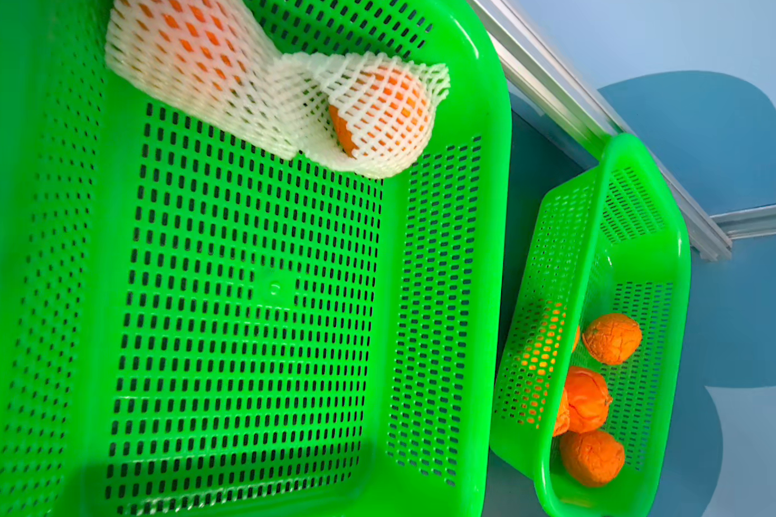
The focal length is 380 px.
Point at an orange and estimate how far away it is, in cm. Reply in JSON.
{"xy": [593, 455], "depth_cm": 43.8}
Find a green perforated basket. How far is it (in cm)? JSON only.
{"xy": [608, 252], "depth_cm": 52.8}
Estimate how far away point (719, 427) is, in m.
0.609
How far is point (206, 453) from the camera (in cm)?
24.1
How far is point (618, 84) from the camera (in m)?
0.385
